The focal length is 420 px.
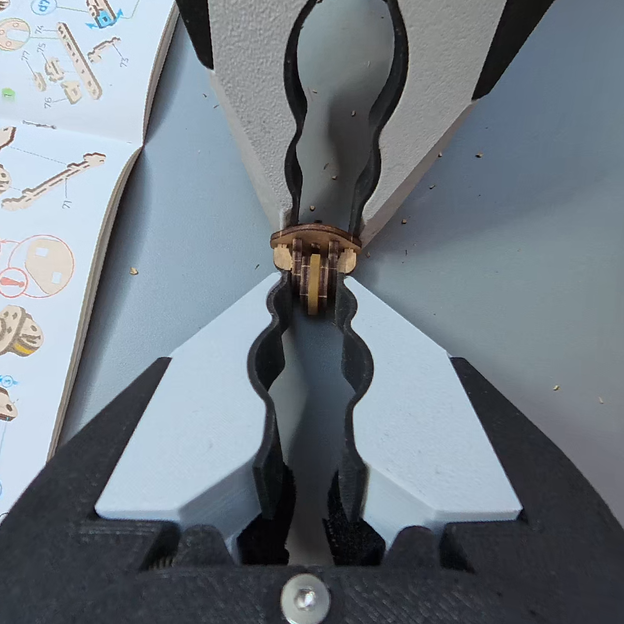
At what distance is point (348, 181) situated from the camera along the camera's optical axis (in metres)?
0.165

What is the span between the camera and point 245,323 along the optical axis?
10.6 cm

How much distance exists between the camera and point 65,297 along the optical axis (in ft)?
0.476

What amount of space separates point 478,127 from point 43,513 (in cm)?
18.6

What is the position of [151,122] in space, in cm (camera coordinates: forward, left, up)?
(16.9, 6.4, 7.7)

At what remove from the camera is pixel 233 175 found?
0.541 feet

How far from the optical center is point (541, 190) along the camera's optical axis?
0.165 m

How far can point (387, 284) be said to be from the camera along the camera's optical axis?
158mm

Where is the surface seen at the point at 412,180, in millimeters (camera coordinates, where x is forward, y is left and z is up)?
(124, -30, 40)

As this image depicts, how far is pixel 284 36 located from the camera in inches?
3.84

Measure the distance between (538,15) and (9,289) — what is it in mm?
174

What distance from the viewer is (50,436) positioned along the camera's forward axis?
14.1 centimetres

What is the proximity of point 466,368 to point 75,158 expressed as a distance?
0.508 feet

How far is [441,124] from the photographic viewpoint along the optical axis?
0.109 metres

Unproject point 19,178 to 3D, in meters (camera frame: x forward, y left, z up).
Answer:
(0.151, 0.105, 0.048)
